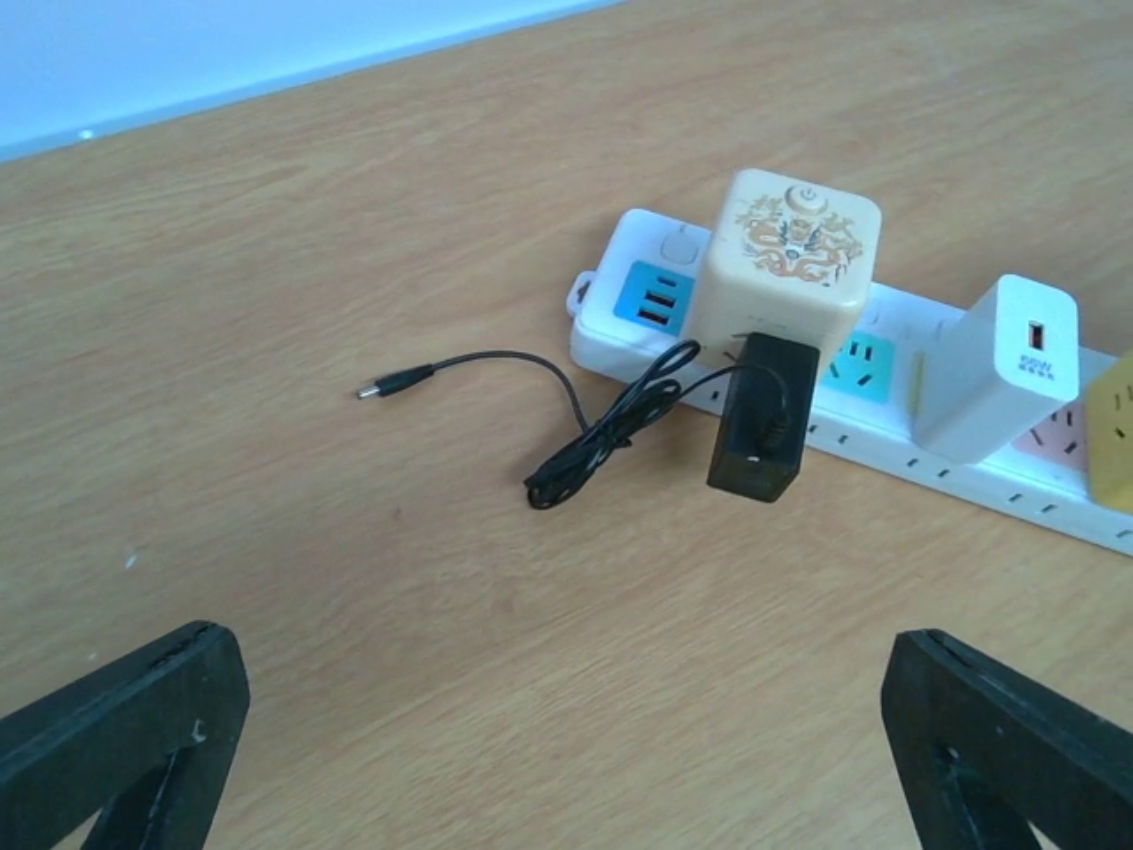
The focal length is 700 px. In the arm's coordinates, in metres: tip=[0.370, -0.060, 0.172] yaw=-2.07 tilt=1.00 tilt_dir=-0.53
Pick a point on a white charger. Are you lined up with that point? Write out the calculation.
White charger: at (1001, 370)
Spot straight below the gripper: (538, 765)
Error right in the image ≈ 0.147 m
Error up in the image ≈ 0.113 m
Image right, in the arm's axes = (cos(yaw), sin(yaw)) = (cos(-2.07), sin(-2.07)) = (-0.479, -0.878)
Image up, in the arm's axes = (-sin(yaw), cos(yaw)) = (0.878, -0.479)
Move = error right × image right + error up × image up = 0.147 × (-0.479, -0.878) + 0.113 × (0.878, -0.479) = (0.029, -0.183) m
Target = tip + move = (0.370, -0.060) + (0.029, -0.183) = (0.399, -0.243) m
Distance to move = √(0.029² + (-0.183)²) = 0.185 m
Lined up (within 0.02 m)? 0.185 ≥ 0.02, so no
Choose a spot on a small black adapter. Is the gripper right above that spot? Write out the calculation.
Small black adapter: at (756, 455)
Spot straight below the gripper: (538, 765)
Error right in the image ≈ 0.067 m
Error up in the image ≈ 0.088 m
Image right, in the arm's axes = (cos(yaw), sin(yaw)) = (cos(-2.07), sin(-2.07)) = (-0.479, -0.878)
Image up, in the arm's axes = (-sin(yaw), cos(yaw)) = (0.878, -0.479)
Move = error right × image right + error up × image up = 0.067 × (-0.479, -0.878) + 0.088 × (0.878, -0.479) = (0.045, -0.101) m
Target = tip + move = (0.370, -0.060) + (0.045, -0.101) = (0.415, -0.161) m
Distance to move = √(0.045² + (-0.101)²) = 0.111 m
Lined up (within 0.02 m)? 0.111 ≥ 0.02, so no
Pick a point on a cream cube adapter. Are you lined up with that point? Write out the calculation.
Cream cube adapter: at (792, 248)
Spot straight below the gripper: (538, 765)
Error right in the image ≈ 0.081 m
Error up in the image ≈ 0.155 m
Image right, in the arm's axes = (cos(yaw), sin(yaw)) = (cos(-2.07), sin(-2.07)) = (-0.479, -0.878)
Image up, in the arm's axes = (-sin(yaw), cos(yaw)) = (0.878, -0.479)
Move = error right × image right + error up × image up = 0.081 × (-0.479, -0.878) + 0.155 × (0.878, -0.479) = (0.097, -0.145) m
Target = tip + move = (0.370, -0.060) + (0.097, -0.145) = (0.467, -0.205) m
Distance to move = √(0.097² + (-0.145)²) = 0.174 m
Lined up (within 0.02 m)? 0.174 ≥ 0.02, so no
